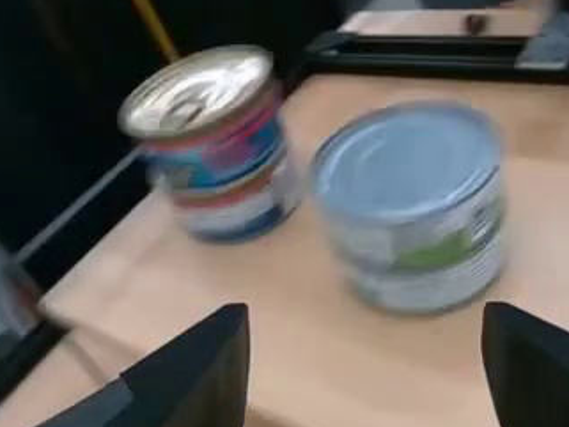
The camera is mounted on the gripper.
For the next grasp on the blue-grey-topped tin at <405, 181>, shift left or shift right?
right

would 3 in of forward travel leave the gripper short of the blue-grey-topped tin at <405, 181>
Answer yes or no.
yes

